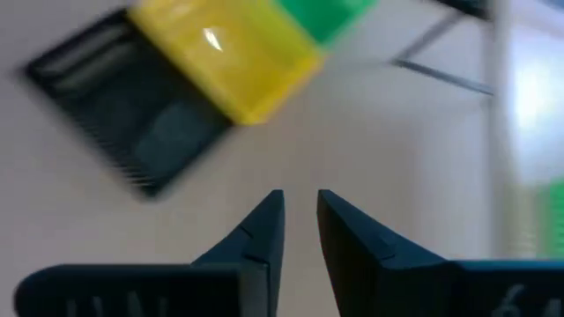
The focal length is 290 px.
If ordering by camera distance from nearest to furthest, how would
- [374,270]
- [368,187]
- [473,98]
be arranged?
1. [374,270]
2. [368,187]
3. [473,98]

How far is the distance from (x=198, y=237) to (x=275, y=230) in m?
0.23

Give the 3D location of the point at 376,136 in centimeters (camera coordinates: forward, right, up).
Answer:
(36.6, 12.1, 2.9)

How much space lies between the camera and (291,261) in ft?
0.99

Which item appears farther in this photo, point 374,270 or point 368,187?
point 368,187

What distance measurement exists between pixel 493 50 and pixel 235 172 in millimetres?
465

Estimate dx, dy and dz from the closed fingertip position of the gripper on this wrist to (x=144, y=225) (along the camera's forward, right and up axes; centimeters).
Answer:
(16.2, -14.0, -4.4)

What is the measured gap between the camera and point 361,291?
69 millimetres

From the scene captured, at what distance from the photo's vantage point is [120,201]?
0.27 meters

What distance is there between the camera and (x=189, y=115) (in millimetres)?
303

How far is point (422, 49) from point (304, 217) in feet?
1.01

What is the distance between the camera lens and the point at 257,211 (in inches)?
3.35

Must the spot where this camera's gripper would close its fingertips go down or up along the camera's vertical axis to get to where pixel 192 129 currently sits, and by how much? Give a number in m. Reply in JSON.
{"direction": "up", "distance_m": 0.051}

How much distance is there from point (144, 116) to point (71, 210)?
0.353ft

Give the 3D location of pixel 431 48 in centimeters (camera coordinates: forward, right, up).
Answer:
(42.6, 22.4, 16.5)

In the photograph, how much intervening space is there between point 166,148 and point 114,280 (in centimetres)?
27.5

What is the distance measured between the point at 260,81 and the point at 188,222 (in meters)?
0.17

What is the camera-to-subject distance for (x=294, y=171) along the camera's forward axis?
1.067ft

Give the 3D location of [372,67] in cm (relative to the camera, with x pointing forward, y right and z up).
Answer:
(38.8, 12.3, 12.5)

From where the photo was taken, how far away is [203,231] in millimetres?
285

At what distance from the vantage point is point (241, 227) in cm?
7.4

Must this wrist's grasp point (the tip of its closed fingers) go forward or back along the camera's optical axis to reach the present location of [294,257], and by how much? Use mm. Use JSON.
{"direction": "forward", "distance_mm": 195}

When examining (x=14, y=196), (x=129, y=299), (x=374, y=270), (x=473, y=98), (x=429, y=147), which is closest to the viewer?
(x=129, y=299)

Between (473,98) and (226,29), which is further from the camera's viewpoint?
(473,98)

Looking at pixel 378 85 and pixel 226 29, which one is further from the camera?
pixel 378 85

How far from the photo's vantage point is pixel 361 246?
0.223 feet

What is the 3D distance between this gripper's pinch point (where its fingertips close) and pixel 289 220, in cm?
20.7
